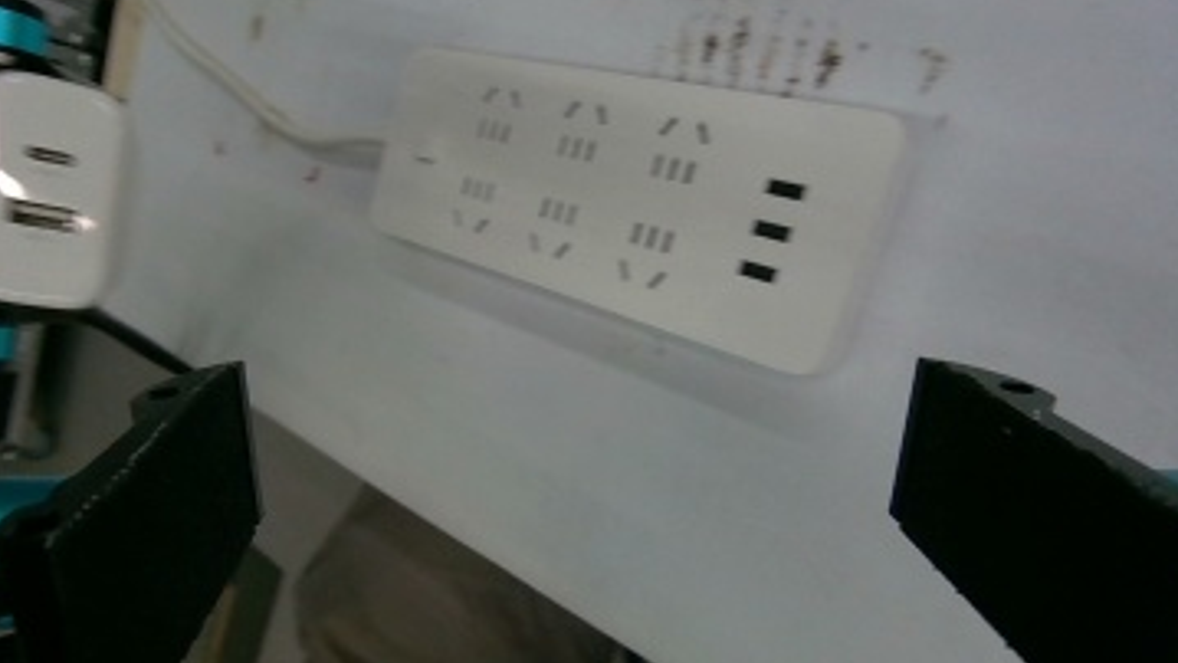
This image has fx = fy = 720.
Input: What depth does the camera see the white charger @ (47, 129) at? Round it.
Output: 15 centimeters
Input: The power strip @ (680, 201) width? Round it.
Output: 8 centimeters
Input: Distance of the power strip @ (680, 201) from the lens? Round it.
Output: 25 centimeters
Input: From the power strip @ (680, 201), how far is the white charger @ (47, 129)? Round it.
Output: 19 centimeters
